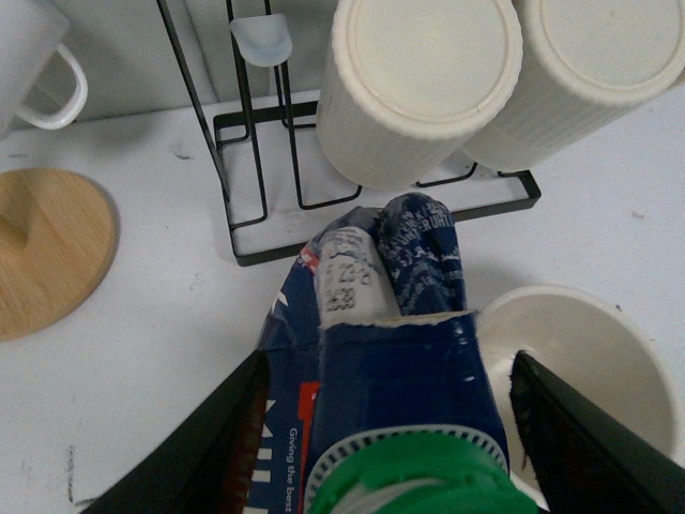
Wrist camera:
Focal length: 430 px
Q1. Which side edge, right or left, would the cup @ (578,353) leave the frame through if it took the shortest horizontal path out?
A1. right

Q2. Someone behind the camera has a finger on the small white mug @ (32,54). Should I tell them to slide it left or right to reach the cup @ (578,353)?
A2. right

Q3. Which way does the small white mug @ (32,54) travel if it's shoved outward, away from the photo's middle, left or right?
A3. left

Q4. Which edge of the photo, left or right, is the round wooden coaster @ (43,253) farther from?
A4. right

